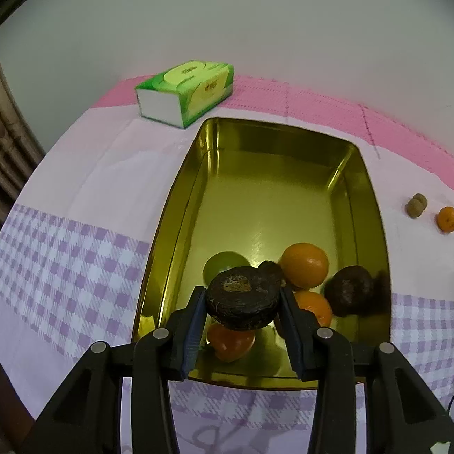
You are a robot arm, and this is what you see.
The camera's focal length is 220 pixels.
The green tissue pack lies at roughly 22.4 centimeters from the camera.
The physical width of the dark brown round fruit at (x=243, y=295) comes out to 3.6 centimeters.
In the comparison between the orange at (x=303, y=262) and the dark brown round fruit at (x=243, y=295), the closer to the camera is the dark brown round fruit.
